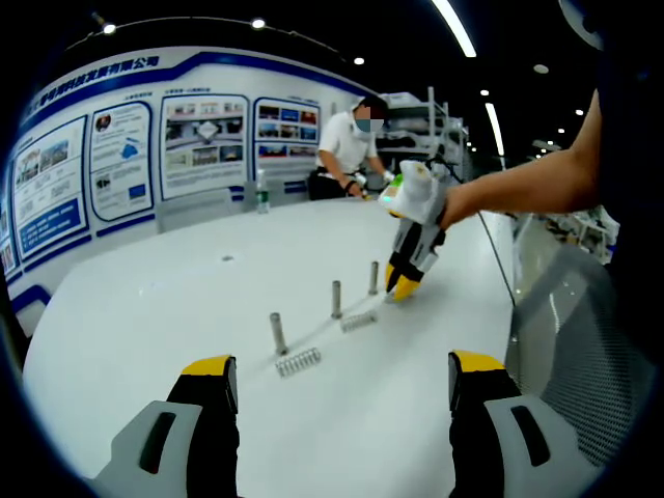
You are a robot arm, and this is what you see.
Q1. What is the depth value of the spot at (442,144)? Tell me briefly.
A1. The spot at (442,144) lies at roughly 2.57 meters from the camera.

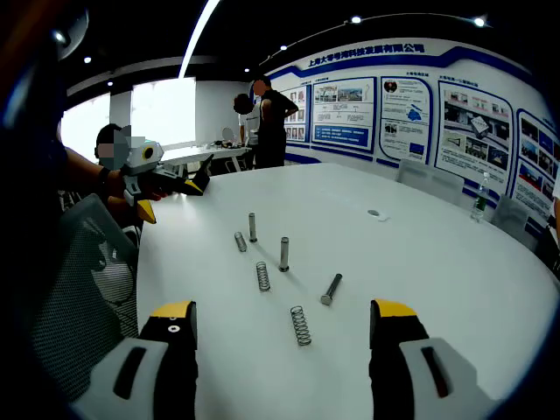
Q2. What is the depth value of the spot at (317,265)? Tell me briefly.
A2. The spot at (317,265) lies at roughly 0.30 meters from the camera.

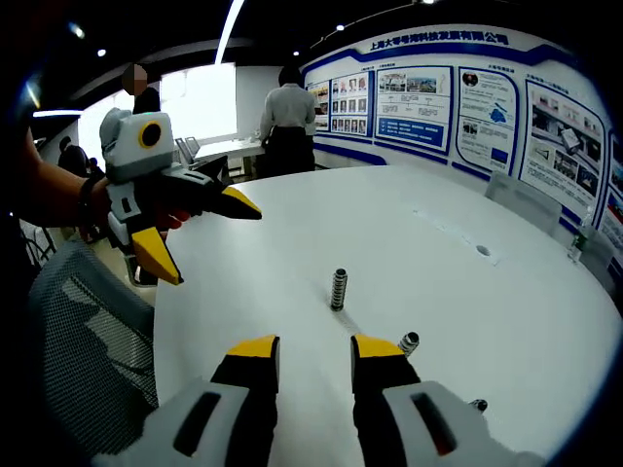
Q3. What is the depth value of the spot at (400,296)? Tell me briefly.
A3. The spot at (400,296) lies at roughly 0.25 meters from the camera.

